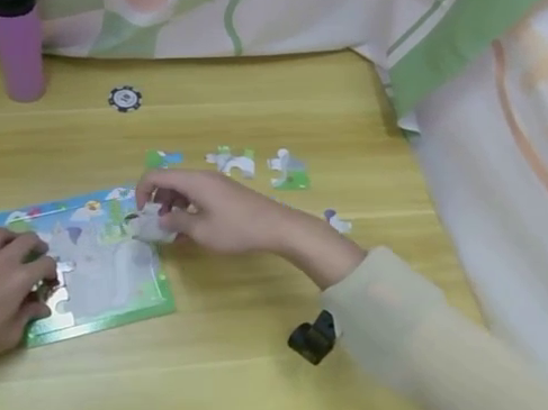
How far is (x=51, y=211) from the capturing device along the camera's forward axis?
1.709 ft

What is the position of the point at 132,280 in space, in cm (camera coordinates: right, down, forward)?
(-13.5, 8.2, 51.6)

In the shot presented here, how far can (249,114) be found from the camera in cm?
64.7

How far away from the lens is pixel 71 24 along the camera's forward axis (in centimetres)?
55.9

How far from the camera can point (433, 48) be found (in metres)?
0.599

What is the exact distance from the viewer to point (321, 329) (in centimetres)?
42.1

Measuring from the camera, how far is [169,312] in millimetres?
518

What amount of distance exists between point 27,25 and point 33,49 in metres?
0.041

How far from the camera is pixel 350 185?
2.104ft

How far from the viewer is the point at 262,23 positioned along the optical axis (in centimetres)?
60.6

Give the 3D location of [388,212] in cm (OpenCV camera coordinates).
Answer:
(11.9, 0.7, 64.2)

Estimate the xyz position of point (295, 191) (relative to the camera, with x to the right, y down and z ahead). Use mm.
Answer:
(22, -17, 619)

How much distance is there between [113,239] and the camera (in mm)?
530
